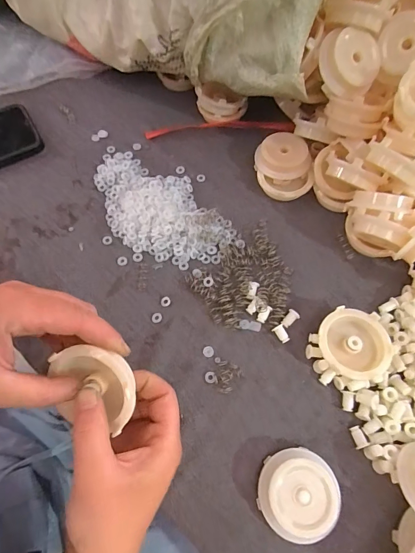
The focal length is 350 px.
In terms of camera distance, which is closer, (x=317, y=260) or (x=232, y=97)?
(x=317, y=260)

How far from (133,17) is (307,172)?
0.241 meters

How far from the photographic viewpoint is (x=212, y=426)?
277 millimetres

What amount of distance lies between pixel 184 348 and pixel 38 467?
0.160 metres

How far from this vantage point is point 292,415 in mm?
282

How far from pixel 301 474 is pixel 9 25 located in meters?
0.626

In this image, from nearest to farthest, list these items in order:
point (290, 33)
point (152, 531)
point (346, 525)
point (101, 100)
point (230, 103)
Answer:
point (346, 525), point (290, 33), point (152, 531), point (230, 103), point (101, 100)

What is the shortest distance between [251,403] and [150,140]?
0.306 m

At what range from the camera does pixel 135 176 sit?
373 millimetres

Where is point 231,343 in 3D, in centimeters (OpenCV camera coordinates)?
(2.2, 6.0, 30.7)

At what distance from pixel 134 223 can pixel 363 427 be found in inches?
10.61

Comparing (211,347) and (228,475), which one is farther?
(211,347)

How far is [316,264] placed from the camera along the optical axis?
1.118ft

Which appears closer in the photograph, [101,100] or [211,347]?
[211,347]

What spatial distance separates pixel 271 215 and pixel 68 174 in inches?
8.85

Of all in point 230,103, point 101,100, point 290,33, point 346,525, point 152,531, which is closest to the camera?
point 346,525

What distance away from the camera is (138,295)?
0.323m

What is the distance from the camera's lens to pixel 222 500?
257 millimetres

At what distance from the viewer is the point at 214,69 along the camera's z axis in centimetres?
34.0

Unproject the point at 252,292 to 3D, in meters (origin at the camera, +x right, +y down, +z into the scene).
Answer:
(0.041, 0.014, 0.318)

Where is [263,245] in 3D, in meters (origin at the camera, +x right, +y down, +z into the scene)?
(0.055, -0.030, 0.338)

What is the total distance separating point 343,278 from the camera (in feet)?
1.096

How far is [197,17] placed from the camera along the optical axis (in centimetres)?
31.5
